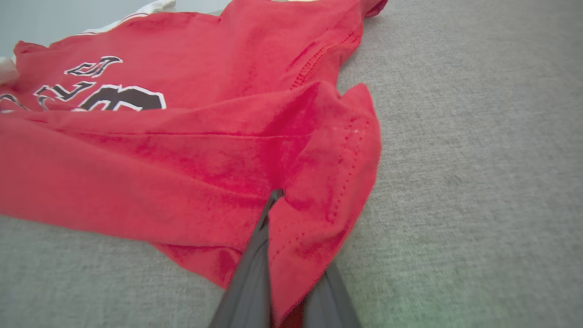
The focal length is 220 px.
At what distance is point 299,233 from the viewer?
69mm

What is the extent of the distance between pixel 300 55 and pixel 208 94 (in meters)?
0.059

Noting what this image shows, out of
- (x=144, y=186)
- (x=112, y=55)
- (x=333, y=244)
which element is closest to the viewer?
(x=333, y=244)

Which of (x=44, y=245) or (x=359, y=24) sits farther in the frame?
(x=359, y=24)

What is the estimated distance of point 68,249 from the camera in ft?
0.343

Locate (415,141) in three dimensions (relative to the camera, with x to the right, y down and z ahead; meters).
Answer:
(0.060, -0.011, 0.107)

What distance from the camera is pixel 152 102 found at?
134 mm

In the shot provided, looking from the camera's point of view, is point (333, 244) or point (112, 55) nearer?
point (333, 244)

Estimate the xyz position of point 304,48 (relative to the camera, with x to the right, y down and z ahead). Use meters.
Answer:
(0.009, -0.068, 0.131)

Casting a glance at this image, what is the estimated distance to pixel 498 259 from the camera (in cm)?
7.7

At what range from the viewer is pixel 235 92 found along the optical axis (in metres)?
0.127

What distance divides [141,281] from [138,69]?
0.147 meters

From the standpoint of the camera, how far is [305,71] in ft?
0.394

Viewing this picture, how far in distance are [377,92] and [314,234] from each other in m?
0.096

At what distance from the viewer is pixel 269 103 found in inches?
3.87

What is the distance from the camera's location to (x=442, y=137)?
0.106 meters

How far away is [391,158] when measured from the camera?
10.3 cm

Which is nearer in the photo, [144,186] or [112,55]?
[144,186]

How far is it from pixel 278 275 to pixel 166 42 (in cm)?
20.7

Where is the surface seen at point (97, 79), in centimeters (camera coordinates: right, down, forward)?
(-14.5, -6.4, 16.5)

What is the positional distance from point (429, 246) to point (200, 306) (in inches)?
3.49

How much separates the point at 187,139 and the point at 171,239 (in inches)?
1.70

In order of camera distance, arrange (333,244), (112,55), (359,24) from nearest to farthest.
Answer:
(333,244)
(359,24)
(112,55)
